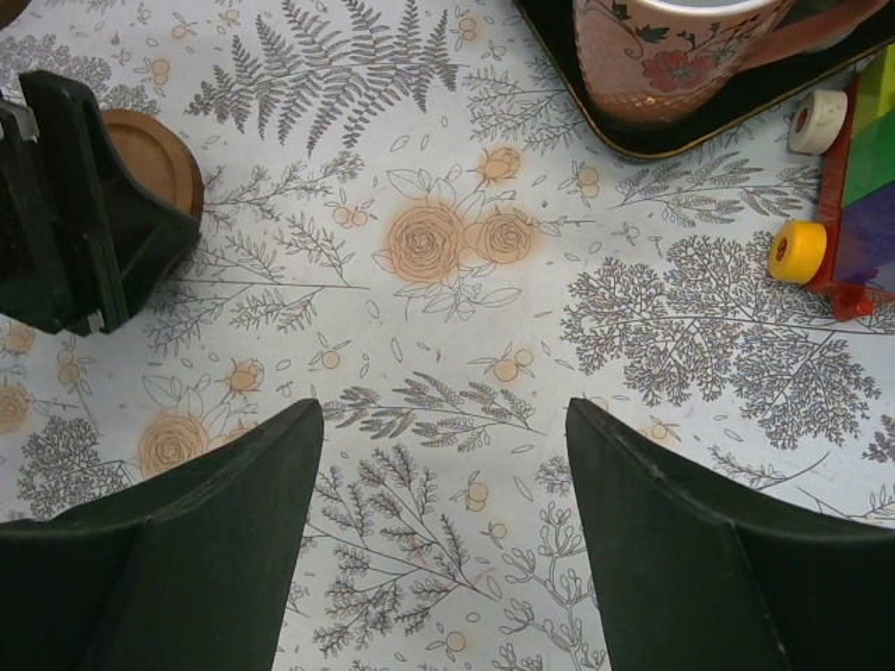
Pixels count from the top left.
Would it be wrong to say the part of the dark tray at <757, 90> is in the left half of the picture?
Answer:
yes
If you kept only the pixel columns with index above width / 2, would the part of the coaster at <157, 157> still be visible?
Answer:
no
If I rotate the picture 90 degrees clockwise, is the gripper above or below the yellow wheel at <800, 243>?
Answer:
above
